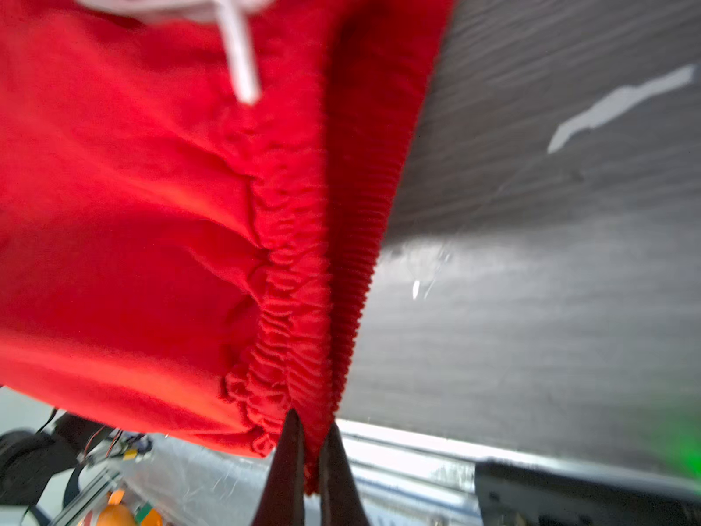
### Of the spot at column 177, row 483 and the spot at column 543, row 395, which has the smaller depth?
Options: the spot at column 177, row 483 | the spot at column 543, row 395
the spot at column 543, row 395

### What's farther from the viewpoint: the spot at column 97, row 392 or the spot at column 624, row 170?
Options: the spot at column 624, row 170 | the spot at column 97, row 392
the spot at column 97, row 392

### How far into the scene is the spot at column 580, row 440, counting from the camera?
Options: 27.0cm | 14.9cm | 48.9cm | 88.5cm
14.9cm

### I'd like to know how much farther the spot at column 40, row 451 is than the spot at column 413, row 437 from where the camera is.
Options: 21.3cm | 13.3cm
13.3cm

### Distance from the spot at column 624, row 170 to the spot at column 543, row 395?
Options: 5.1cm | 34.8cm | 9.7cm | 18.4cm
9.7cm

